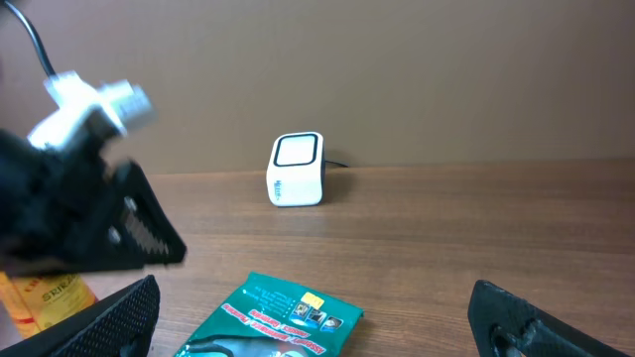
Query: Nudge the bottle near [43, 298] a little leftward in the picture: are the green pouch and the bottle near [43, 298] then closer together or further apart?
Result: further apart
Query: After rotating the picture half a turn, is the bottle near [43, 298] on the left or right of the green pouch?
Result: right
